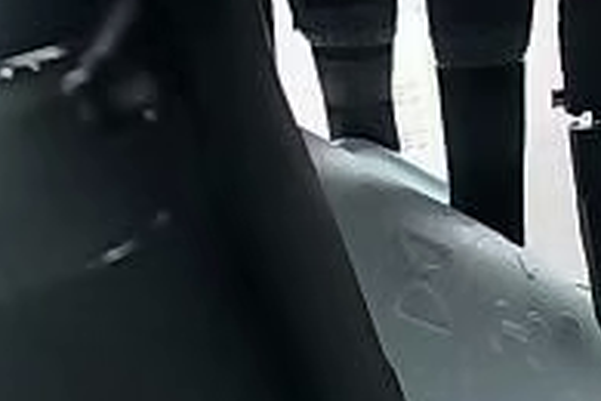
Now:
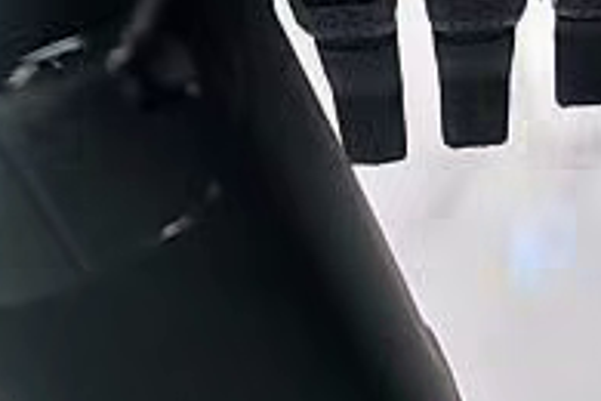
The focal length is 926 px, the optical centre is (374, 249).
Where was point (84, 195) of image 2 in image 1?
on the gripper
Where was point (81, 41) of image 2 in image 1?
on the gripper
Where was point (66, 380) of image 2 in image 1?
on the gripper
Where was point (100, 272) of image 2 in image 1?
on the gripper
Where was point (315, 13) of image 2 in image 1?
on the gripper
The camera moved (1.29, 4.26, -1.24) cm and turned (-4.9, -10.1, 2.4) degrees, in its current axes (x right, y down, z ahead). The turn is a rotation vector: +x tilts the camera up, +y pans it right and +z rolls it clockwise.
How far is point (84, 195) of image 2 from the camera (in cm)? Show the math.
Match in image 1: it moves with the camera, so can't triangulate
Estimated depth ≈ 5.8 cm
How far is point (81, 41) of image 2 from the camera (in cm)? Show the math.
Match in image 1: it moves with the camera, so can't triangulate
Estimated depth ≈ 5.6 cm
